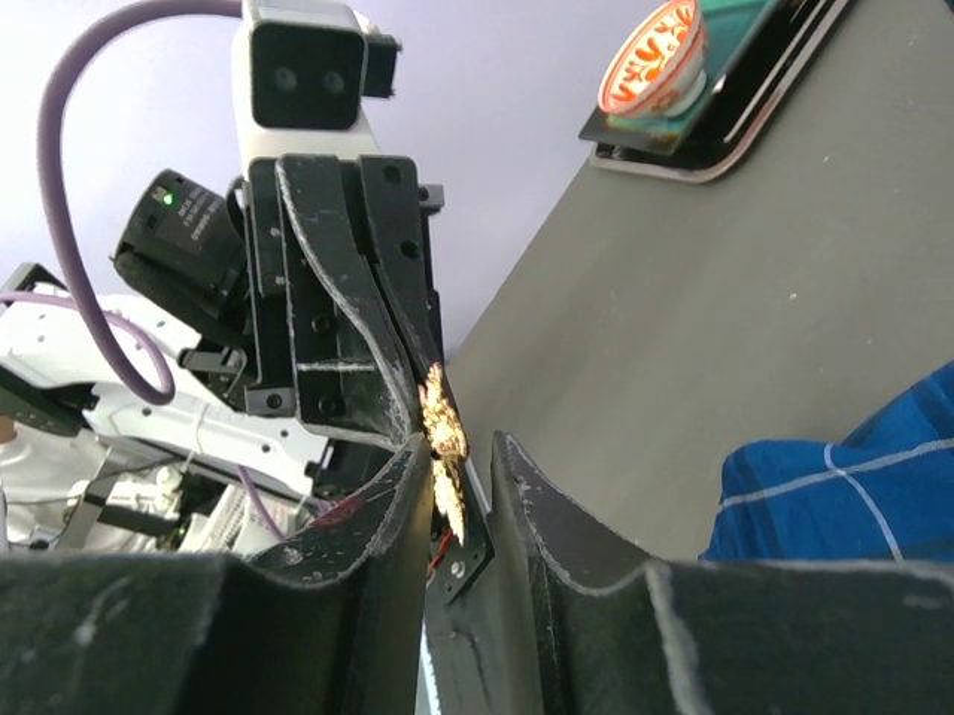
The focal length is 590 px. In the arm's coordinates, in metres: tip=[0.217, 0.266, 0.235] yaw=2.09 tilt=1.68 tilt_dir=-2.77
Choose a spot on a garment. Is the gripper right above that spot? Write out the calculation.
Garment: at (872, 495)
Where the gripper would land: (462, 441)
Offset right in the image ≈ 0.037 m
Offset up in the image ≈ 0.050 m (as if seen from straight overhead; perspective puts the point's pixel below the landing spot)
Image right, in the arm's axes = (cos(yaw), sin(yaw)) = (cos(2.09), sin(2.09)) = (-0.496, 0.868)
Image up, in the arm's axes = (-sin(yaw), cos(yaw)) = (-0.868, -0.496)
Move = offset right × image right + offset up × image up = 0.037 × (-0.496, 0.868) + 0.050 × (-0.868, -0.496) = (-0.062, 0.007) m
Goal = tip + move = (0.217, 0.266) + (-0.062, 0.007) = (0.155, 0.273) m
Length of the move = √((-0.062)² + 0.007²) = 0.062 m
Lined up (within 0.02 m)? 0.062 ≥ 0.02, so no
